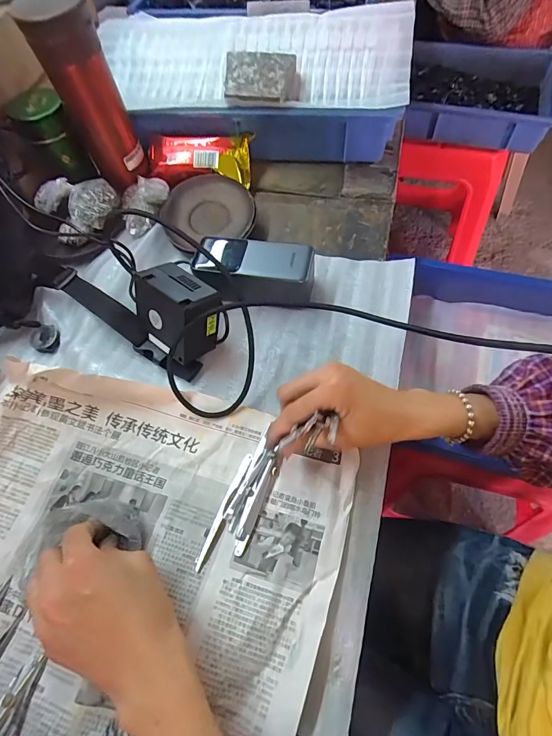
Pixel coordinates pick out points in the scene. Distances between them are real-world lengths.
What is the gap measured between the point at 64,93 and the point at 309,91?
289 millimetres

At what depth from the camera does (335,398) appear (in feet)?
0.984

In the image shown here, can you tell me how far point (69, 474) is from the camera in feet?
1.147

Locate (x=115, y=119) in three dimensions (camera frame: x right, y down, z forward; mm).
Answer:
(-193, -299, 467)

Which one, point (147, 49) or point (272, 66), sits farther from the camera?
point (147, 49)

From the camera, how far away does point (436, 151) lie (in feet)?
2.641

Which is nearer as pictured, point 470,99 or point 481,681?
point 481,681

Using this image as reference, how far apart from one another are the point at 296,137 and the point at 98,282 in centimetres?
31.3

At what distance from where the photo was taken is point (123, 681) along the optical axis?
0.223 meters

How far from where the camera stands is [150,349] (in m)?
0.402

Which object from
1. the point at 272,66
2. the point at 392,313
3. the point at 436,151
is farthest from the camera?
the point at 436,151

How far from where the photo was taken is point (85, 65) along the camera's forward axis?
1.354ft

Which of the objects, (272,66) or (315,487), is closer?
(315,487)

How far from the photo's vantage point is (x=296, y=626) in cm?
28.7

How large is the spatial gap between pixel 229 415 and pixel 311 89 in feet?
1.413

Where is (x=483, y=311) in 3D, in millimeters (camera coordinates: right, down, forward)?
(311, -85, 584)

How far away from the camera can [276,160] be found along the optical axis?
0.549 meters

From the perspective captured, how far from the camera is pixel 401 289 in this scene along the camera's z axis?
1.388ft

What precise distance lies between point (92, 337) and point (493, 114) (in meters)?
0.800

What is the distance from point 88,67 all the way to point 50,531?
1.520 feet

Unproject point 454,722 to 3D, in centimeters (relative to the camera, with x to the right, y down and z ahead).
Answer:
(14.4, 28.6, 31.4)

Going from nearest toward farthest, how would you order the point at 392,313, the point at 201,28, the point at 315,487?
the point at 315,487
the point at 392,313
the point at 201,28

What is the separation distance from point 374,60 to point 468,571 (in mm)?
594
